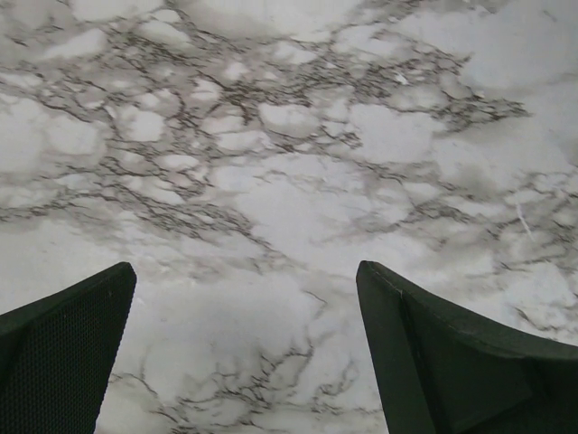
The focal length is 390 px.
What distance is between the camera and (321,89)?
0.261 meters

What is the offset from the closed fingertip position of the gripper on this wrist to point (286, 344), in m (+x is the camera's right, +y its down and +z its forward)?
(0.016, 0.052, 0.074)

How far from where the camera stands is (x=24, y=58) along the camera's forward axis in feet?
0.788

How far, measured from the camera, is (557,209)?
26.3 centimetres

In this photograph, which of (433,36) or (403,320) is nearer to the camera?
(403,320)

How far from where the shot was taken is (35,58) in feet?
0.791

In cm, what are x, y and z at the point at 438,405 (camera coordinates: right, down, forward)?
(3.2, 4.1, 8.6)

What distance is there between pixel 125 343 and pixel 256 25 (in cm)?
21.9

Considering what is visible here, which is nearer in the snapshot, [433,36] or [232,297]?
[232,297]

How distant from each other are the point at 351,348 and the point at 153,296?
0.385 ft

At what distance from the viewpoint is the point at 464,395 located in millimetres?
75

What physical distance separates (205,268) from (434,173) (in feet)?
0.515

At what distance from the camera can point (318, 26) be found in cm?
27.2

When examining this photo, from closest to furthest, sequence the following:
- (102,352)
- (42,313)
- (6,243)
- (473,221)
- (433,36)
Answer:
(42,313) < (102,352) < (6,243) < (473,221) < (433,36)

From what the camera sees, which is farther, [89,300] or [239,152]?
[239,152]

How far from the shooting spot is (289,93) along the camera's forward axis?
0.846 feet

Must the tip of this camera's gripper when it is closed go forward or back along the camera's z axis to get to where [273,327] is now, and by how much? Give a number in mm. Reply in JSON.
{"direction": "forward", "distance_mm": 75}

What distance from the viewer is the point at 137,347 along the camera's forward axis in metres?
0.211

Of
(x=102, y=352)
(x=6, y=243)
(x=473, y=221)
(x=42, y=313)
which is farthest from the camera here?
(x=473, y=221)

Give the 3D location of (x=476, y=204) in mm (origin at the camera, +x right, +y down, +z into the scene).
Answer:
(119, -8, 257)

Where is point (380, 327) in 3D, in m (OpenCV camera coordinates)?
(0.029, 0.035, 0.125)

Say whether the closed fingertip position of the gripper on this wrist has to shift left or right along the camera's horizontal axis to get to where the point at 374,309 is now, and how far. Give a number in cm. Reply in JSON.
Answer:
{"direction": "right", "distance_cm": 4.5}

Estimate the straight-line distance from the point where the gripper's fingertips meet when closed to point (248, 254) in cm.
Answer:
8.3

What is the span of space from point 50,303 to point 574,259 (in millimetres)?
290

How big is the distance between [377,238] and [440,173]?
0.203 feet

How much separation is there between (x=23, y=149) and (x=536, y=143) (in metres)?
0.331

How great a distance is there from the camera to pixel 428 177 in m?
0.257
